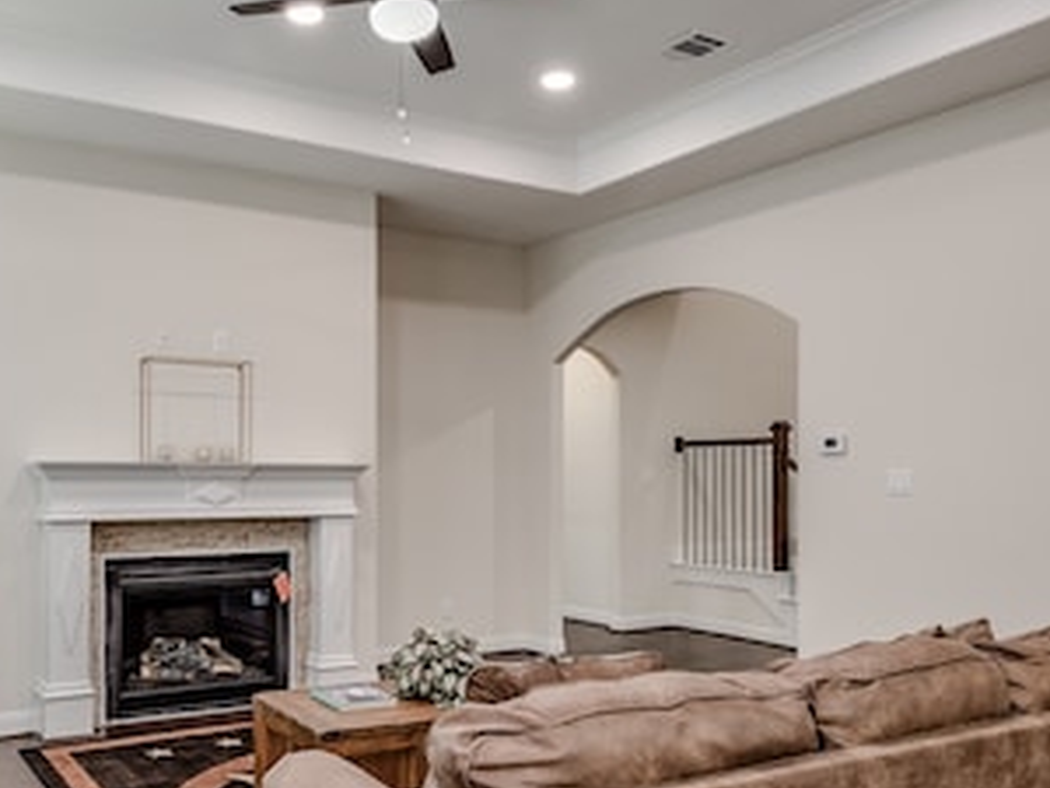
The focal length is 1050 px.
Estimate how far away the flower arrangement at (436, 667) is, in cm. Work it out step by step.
Opposite edges: (378, 666), (478, 665)
Physical size ≈ 36.4 cm
Size in pixels = sqrt((478 - 378)^2 + (666 - 665)^2) = 100 px
Distance from the camera = focal length * physical size / size in pixels = 1050 * 36.4 / 100 = 382.2 cm
